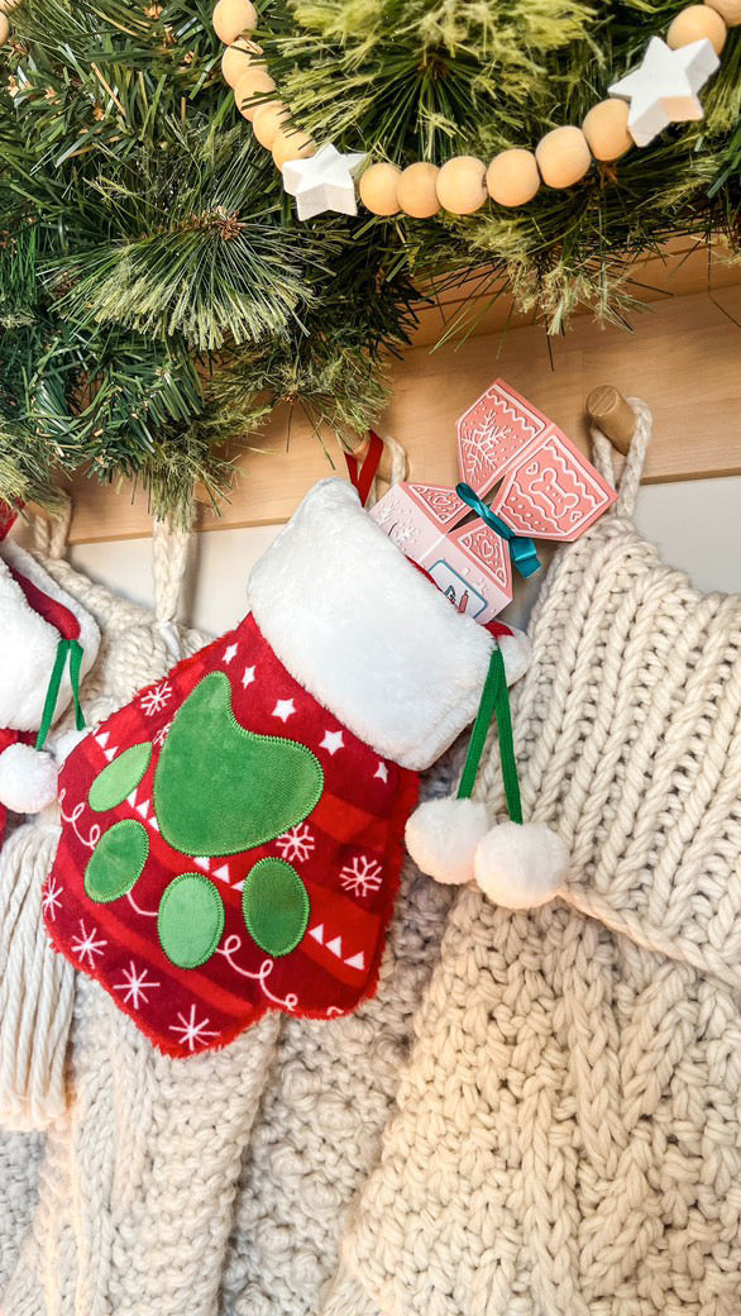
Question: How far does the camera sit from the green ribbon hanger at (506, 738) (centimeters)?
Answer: 48.0

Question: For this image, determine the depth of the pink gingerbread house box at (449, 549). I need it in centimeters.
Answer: 52.4

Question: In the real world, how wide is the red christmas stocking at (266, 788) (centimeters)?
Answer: 14.5

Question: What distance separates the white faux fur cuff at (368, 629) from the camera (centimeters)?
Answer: 49.0

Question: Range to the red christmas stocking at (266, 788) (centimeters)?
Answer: 50.8

